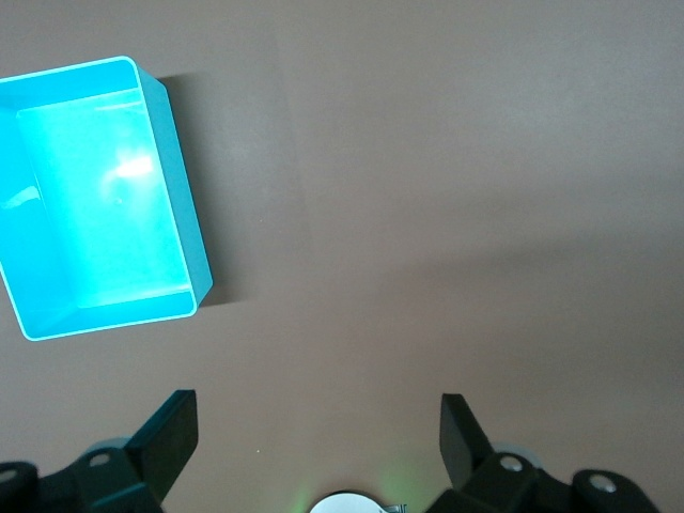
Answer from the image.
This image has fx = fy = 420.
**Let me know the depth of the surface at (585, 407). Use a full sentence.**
The surface at (585, 407) lies at roughly 0.679 meters from the camera.

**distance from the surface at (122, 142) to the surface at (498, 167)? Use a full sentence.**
The distance from the surface at (122, 142) to the surface at (498, 167) is 0.541 meters.

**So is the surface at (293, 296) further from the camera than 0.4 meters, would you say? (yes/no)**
Yes.

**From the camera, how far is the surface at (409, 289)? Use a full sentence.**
The surface at (409, 289) sits 0.635 meters from the camera.

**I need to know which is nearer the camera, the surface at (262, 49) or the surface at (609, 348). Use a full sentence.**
Of the surface at (262, 49) and the surface at (609, 348), the lower depth value goes to the surface at (262, 49).

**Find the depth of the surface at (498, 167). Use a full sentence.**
The camera sees the surface at (498, 167) at a depth of 0.592 meters.

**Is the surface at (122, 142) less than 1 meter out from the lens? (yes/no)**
Yes.

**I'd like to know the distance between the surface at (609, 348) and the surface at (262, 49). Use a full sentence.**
The real-world distance between the surface at (609, 348) and the surface at (262, 49) is approximately 0.690 meters.

